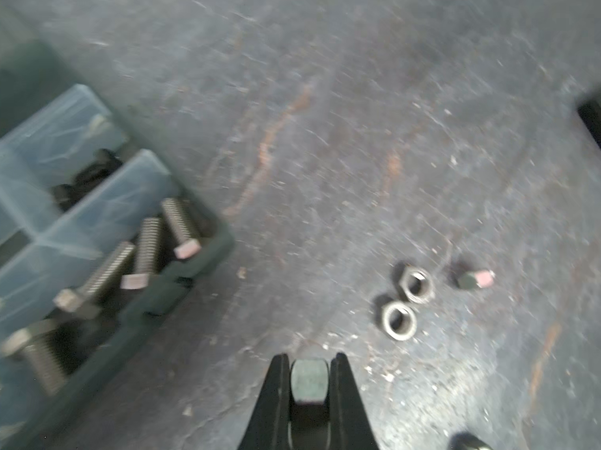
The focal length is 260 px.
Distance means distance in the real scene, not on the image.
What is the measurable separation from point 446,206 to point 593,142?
0.17 metres

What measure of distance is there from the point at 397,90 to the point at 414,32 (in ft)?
0.25

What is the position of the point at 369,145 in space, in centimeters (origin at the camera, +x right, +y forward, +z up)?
(6.2, 23.2, 6.6)

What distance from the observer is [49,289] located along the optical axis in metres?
0.17

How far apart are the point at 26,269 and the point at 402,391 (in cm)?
23.9

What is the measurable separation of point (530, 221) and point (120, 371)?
0.33 meters

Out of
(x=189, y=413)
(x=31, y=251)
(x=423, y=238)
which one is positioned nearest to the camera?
(x=31, y=251)

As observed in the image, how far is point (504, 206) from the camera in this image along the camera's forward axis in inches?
8.63

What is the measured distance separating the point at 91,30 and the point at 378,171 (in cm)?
30.1

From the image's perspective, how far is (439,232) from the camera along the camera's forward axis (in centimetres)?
21.2

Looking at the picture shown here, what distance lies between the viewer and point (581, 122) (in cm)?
24.3

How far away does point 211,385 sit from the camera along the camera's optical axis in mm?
182

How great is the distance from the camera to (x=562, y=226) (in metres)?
0.21

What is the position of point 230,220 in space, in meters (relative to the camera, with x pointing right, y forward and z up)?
(-0.055, 0.212, 0.004)

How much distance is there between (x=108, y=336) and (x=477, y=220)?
0.954ft

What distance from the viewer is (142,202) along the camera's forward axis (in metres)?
0.18

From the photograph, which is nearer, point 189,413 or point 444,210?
point 189,413

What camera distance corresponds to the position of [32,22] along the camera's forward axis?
26.0 cm

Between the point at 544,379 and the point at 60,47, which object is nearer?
the point at 544,379

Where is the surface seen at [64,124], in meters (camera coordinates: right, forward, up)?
(-0.155, 0.178, 0.062)

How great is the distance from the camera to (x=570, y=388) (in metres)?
0.18

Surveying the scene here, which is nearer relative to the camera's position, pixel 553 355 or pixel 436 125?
pixel 553 355

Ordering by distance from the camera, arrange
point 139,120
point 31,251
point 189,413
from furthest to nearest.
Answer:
point 139,120, point 189,413, point 31,251
